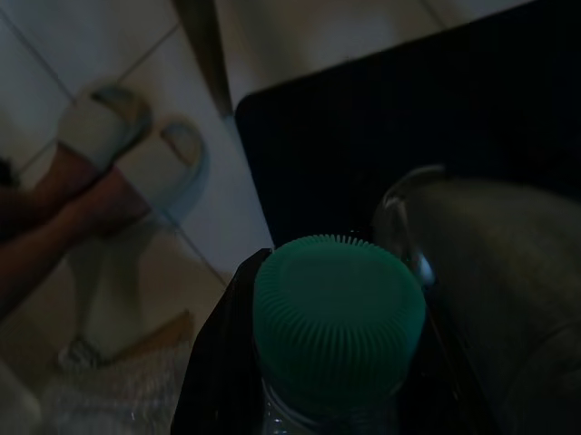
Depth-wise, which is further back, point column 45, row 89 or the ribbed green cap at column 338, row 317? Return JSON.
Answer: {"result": "point column 45, row 89"}
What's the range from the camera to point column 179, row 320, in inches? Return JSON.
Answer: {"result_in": 25.7}
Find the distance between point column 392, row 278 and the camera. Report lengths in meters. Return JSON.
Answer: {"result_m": 0.069}
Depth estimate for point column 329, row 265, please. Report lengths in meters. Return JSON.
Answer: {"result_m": 0.071}
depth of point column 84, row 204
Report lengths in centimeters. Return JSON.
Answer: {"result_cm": 57.7}
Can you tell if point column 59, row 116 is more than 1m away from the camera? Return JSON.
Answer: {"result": false}
